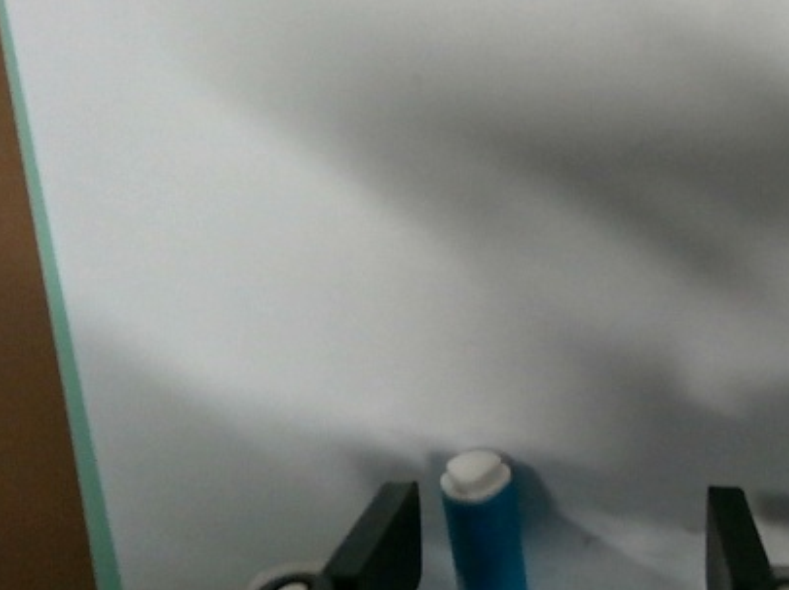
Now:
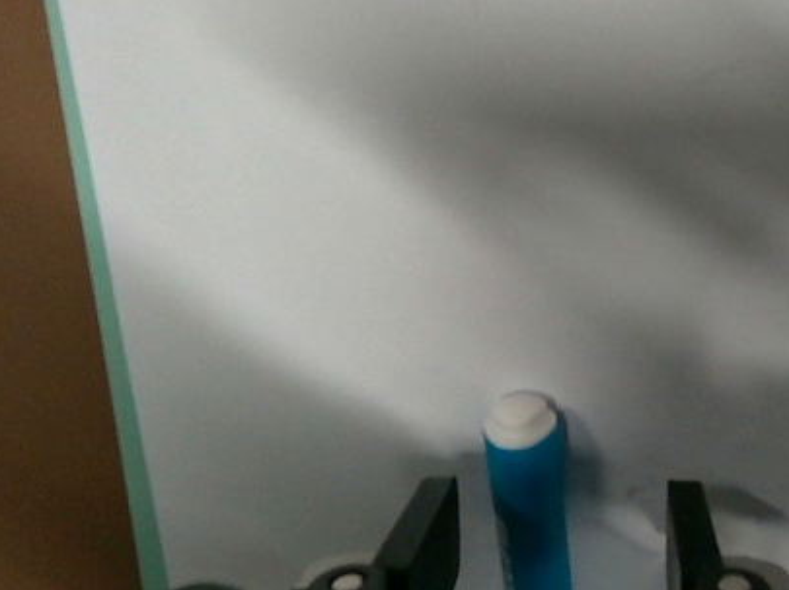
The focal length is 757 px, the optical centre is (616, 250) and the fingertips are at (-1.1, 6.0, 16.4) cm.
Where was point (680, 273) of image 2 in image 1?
[650, 300]
